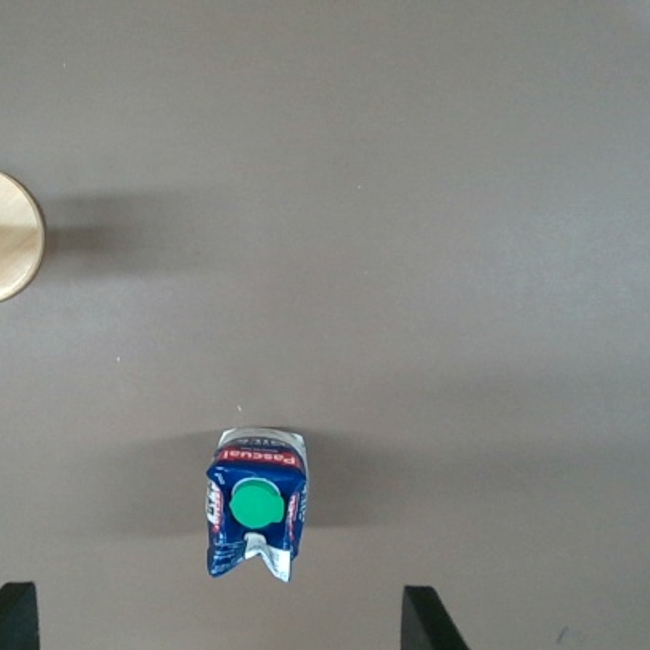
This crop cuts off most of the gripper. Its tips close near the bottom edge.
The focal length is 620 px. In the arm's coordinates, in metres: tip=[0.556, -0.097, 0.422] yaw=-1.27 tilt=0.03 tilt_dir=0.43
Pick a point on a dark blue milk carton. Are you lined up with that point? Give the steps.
Dark blue milk carton: pixel (258, 477)
Going straight down, the gripper lands at: (245, 458)
Gap right in the picture ≈ 0.009 m
Gap up in the picture ≈ -0.011 m
Picture right, in the arm's axes = (cos(yaw), sin(yaw)) = (cos(-1.27), sin(-1.27)) = (0.296, -0.955)
Picture up, in the arm's axes = (-sin(yaw), cos(yaw)) = (0.955, 0.296)
Move = gap right × picture right + gap up × picture up = 0.009 × (0.296, -0.955) + (-0.011) × (0.955, 0.296) = (-0.008, -0.012) m
New position = tip + move = (0.556, -0.097) + (-0.008, -0.012) = (0.548, -0.109) m
Length of the move = √((-0.008)² + (-0.012)²) = 0.014 m
Lined up (within 0.02 m)? 0.014 < 0.02, so yes
